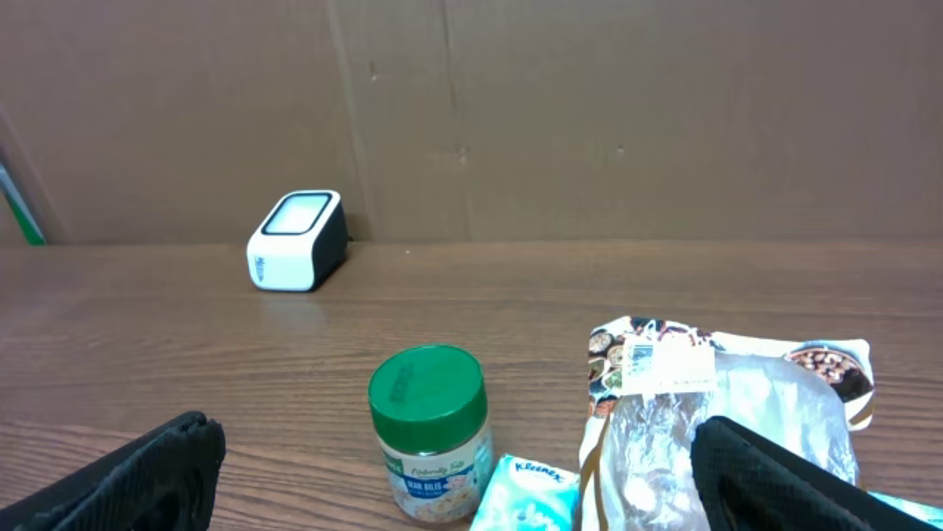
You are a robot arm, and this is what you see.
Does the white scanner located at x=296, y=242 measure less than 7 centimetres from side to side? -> no
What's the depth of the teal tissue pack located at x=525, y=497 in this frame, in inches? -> roughly 10.2 inches
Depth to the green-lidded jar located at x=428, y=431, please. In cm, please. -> roughly 24.6 centimetres
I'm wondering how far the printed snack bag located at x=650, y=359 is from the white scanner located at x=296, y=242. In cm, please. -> roughly 41.9 centimetres
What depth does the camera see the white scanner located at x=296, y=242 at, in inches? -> roughly 21.8 inches
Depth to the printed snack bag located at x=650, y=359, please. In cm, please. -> roughly 27.3 centimetres
